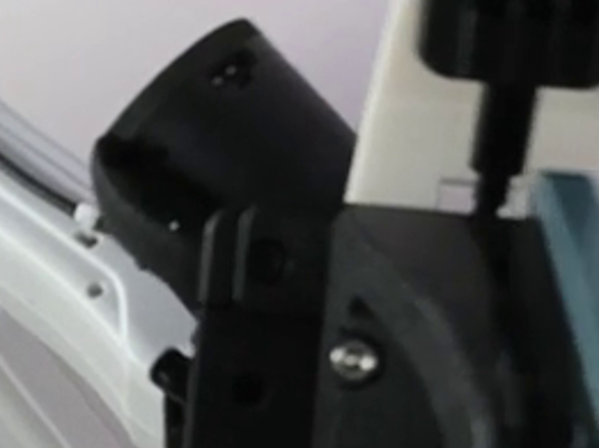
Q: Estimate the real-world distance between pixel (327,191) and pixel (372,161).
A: About 5.6 centimetres.
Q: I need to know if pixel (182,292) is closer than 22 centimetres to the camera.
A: No.
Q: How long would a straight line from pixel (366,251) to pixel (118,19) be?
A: About 57.1 centimetres.
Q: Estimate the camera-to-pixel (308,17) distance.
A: About 70.6 centimetres.
